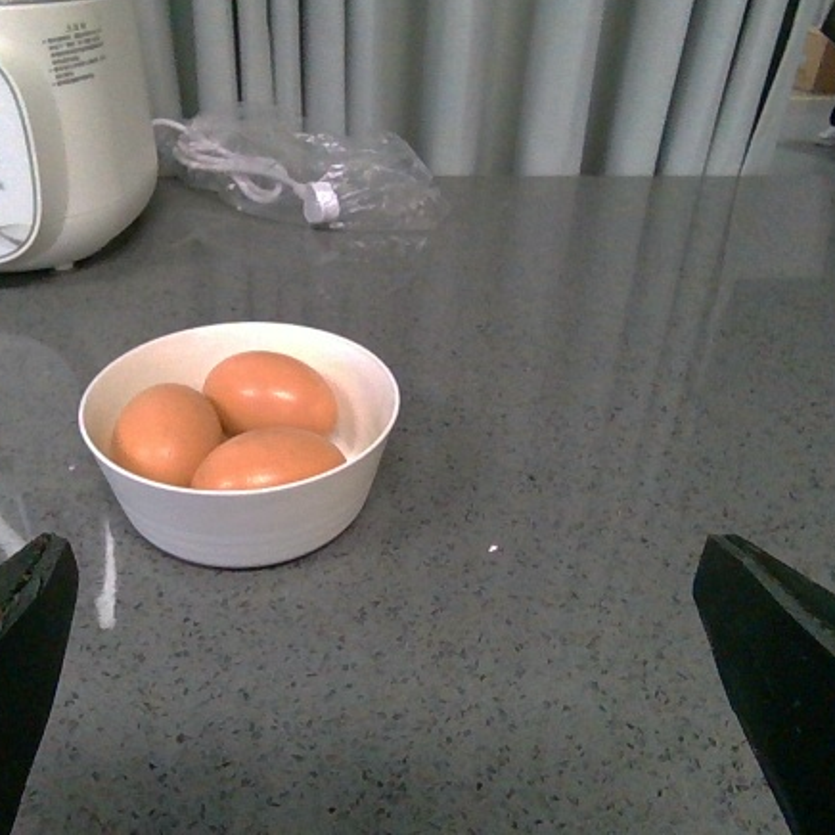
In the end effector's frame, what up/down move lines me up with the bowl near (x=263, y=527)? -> Down: 3.7 inches
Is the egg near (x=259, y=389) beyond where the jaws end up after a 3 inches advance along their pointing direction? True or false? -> True
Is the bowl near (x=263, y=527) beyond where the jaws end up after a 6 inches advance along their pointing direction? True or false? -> False
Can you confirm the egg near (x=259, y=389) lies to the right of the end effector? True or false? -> False
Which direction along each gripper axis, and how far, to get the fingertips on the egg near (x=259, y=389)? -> Left: 1.1 inches, down: 3.3 inches, forward: 7.3 inches
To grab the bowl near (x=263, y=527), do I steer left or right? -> left
